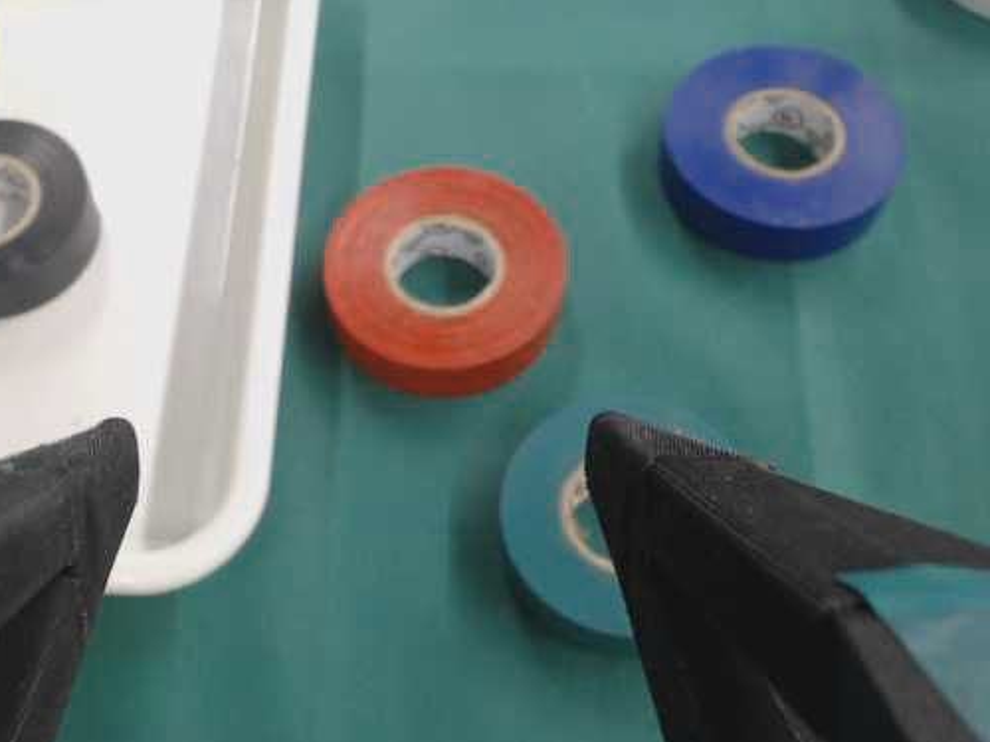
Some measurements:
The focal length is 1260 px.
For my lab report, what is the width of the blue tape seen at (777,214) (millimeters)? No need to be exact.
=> About 75 mm
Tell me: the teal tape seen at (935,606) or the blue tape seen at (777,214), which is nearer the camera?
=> The teal tape
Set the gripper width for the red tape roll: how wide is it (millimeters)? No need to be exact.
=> About 73 mm
